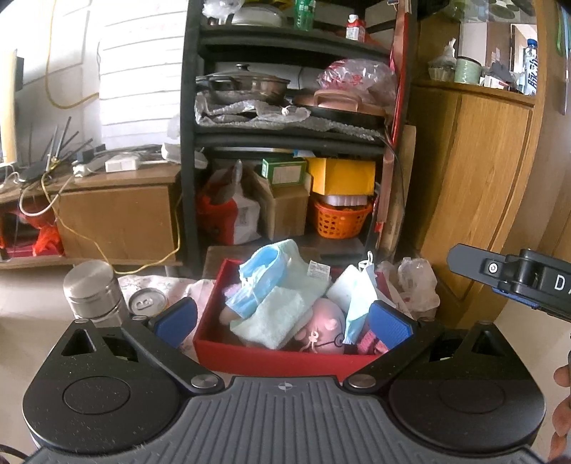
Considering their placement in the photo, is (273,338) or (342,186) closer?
(273,338)

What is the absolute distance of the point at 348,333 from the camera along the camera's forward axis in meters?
0.321

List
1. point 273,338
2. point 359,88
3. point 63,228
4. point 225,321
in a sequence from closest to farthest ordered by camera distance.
point 273,338
point 225,321
point 359,88
point 63,228

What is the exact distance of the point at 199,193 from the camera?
72.9 cm

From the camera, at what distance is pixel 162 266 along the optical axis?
0.782m

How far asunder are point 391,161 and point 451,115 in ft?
1.082

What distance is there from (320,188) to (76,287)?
2.302 feet

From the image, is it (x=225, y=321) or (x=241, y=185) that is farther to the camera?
(x=241, y=185)

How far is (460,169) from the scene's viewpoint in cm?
68.6

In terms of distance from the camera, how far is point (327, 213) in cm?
88.2

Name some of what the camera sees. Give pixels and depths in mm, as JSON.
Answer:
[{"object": "steel flask", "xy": [93, 289], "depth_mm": 202}, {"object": "shelving rack", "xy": [286, 136], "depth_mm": 634}, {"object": "folded towel", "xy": [271, 318], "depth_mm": 311}, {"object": "wooden cabinet", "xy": [475, 171], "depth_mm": 621}, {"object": "can", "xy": [146, 303], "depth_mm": 292}]

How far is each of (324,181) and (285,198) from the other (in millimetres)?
131

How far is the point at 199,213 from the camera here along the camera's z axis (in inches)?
29.58

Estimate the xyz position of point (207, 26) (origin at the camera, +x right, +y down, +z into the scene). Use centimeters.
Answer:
(-17.7, -49.3, 44.7)

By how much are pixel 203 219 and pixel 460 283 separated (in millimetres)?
824

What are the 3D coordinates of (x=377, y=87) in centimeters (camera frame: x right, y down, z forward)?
(24.6, -40.6, 59.2)

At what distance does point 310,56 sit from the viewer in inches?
25.19

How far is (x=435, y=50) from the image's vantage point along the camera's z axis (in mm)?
759
